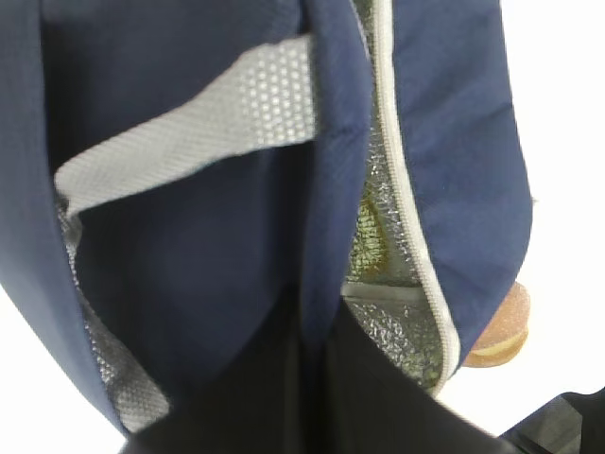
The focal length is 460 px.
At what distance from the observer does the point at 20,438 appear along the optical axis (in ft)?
0.930

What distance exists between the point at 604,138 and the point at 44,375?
1.520 feet

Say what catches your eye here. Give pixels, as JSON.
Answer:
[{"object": "blue fabric", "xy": [190, 247]}]

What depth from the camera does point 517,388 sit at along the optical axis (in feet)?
1.382

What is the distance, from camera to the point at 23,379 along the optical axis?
283mm

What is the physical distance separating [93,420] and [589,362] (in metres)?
0.440

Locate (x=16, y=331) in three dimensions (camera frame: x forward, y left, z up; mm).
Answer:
(279, 170, -71)

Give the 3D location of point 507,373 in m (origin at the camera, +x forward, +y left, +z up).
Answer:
(0.414, -0.180, -0.142)

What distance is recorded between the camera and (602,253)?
17.84 inches

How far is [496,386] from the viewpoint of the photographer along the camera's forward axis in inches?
16.33

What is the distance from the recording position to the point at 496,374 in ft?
1.346

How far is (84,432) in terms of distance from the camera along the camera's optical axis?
297 millimetres

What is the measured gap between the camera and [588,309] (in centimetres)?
45.3
